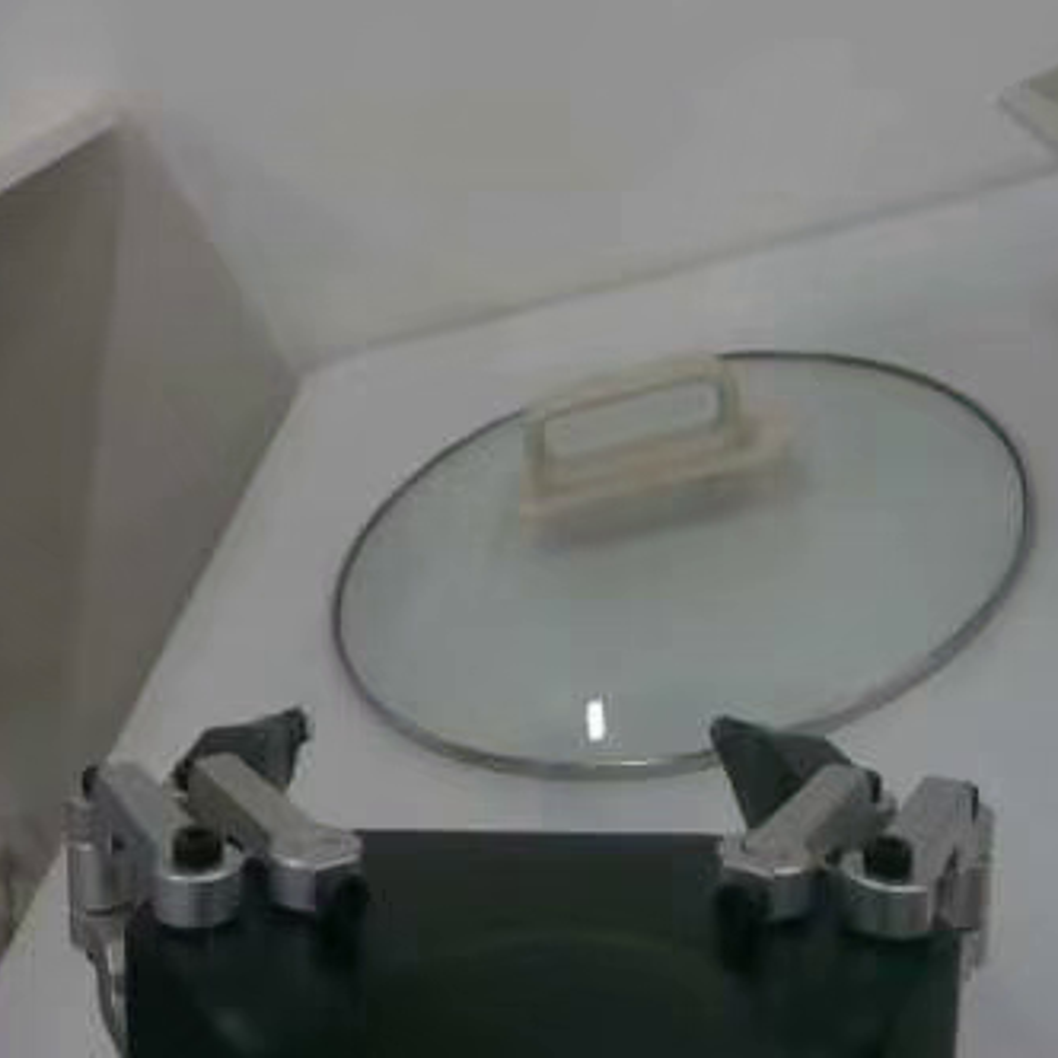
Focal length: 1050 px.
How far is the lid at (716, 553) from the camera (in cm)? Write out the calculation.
Real span: about 26.8 cm
Edges: (346, 662), (1022, 464)
Span in pixels = sqrt((1022 - 346)^2 + (662 - 464)^2) = 704 px
Depth = focal length * real span / span in pixels = 1050 * 26.8 / 704 = 40.0 cm
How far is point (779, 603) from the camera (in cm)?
36.7
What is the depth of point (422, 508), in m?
0.49
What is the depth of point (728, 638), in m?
0.36
